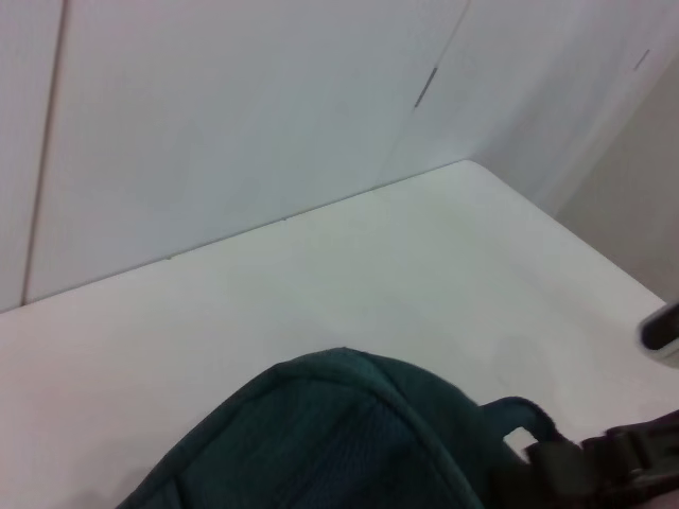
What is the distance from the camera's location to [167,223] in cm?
46.7

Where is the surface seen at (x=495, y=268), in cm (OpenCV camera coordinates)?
(17.4, 1.2, 69.2)

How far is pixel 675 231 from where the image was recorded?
4.842 feet

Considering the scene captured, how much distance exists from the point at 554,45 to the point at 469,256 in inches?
11.80

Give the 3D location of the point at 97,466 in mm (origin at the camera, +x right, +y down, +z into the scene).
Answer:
(-130, 115, 359)

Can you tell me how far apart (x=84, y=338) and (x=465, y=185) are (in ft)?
1.74

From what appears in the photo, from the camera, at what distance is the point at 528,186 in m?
1.24

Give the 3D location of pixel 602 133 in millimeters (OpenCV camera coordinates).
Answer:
(567, -263, 1376)

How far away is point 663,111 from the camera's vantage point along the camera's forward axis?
4.599ft

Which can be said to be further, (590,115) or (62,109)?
(590,115)

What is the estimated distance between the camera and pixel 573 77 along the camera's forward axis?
94.3 cm

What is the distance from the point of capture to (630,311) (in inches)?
29.15

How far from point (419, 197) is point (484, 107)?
14.1 cm

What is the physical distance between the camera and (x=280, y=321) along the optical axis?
0.50m

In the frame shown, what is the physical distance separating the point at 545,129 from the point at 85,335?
833mm

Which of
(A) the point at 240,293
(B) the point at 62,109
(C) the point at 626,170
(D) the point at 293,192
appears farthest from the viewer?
(C) the point at 626,170

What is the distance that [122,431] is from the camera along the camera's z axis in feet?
1.25

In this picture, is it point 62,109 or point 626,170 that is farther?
point 626,170

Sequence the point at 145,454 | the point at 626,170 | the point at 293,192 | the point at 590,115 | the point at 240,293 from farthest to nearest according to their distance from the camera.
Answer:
the point at 626,170, the point at 590,115, the point at 293,192, the point at 240,293, the point at 145,454

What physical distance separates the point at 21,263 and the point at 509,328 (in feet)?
1.41

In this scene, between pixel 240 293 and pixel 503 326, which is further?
pixel 503 326

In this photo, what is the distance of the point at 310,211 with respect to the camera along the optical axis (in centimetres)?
62.6

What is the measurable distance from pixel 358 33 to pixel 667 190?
122.3cm
